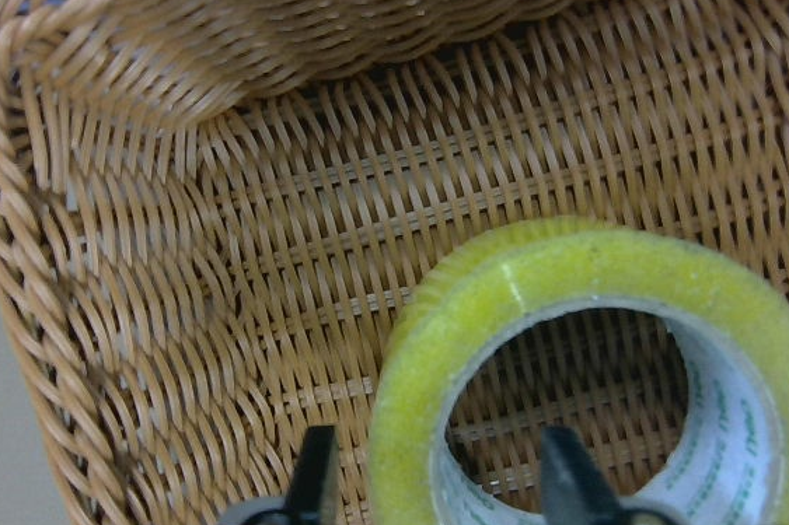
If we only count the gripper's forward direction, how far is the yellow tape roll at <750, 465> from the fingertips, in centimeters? I'd say 2.0 centimeters.
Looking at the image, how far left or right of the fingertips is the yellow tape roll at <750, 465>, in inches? 3.5 inches to the right to line up with the yellow tape roll at <750, 465>.
